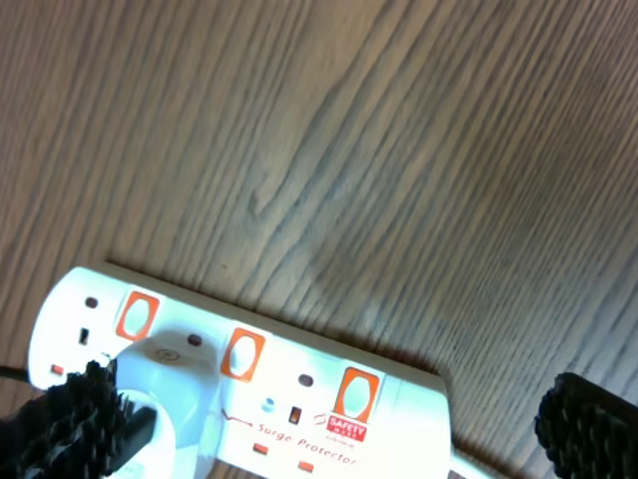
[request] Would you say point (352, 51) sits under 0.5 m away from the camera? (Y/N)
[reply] Y
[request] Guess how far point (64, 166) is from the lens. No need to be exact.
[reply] 0.24 m
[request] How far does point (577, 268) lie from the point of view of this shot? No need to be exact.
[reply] 0.19 m
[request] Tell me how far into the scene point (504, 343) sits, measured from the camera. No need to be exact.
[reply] 0.20 m
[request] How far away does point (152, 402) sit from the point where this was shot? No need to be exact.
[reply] 0.17 m
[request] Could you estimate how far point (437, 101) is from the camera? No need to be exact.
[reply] 0.19 m
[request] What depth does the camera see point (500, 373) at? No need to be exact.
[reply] 0.20 m
